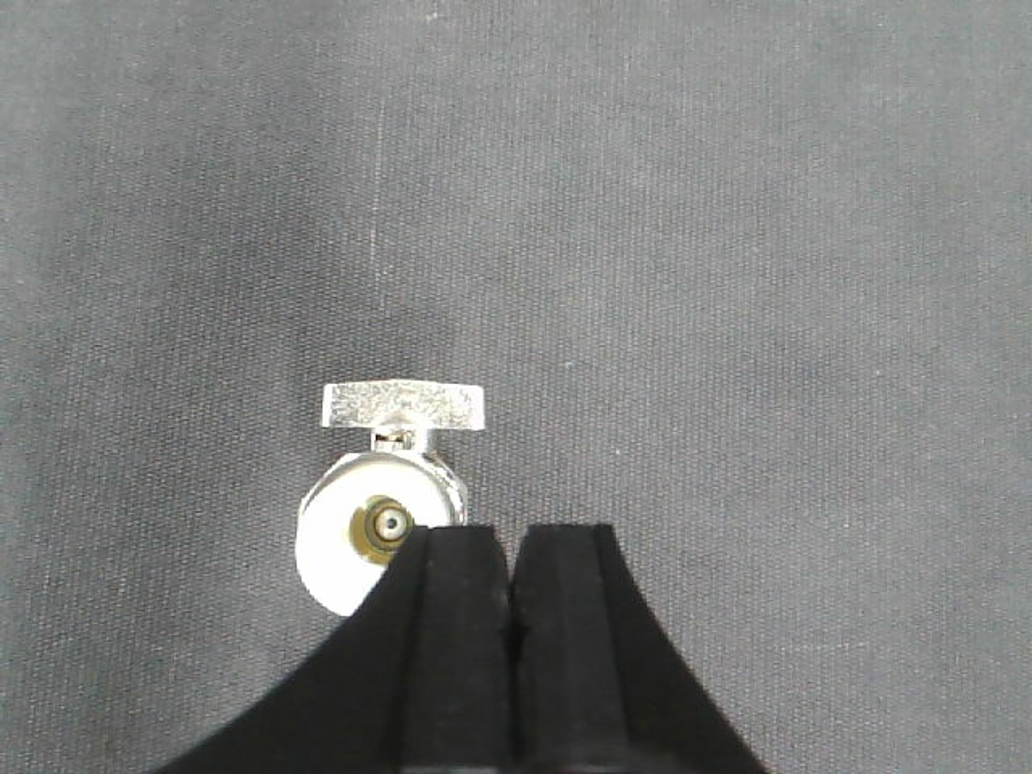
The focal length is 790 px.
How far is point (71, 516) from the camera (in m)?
0.28
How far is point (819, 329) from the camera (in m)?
0.29
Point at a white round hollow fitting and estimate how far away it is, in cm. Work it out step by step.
Location: (374, 495)
Edges: (300, 573), (438, 461)
Size in the image = sqrt((438 - 300)**2 + (573 - 461)**2) = 178 px
Actual size ~ 4.2 cm
Distance = focal length * actual size / size in the image = 790 * 4.2 / 178 = 18.6 cm
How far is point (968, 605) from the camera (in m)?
0.28
